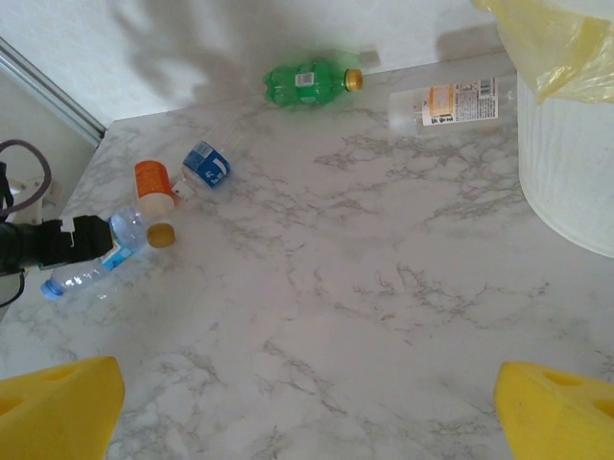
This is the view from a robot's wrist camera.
Depth reading at the bin at x=571, y=145, in inches?
Somewhere near 10.4 inches.
How do the surface at x=315, y=172 and the surface at x=489, y=440 compare, which is closer to the camera?
I'd say the surface at x=489, y=440.
Is the camera closer to the surface at x=256, y=259 than to the surface at x=385, y=392?
No
the surface at x=373, y=149 vs the surface at x=352, y=403, which is further away
the surface at x=373, y=149
What's the z-distance of the surface at x=573, y=277 from the camera, in inches?
Somewhere near 14.0 inches.
In three-dimensional space, how far apart are the surface at x=385, y=392 and the surface at x=256, y=259, in inches?
The distance is about 9.3 inches.
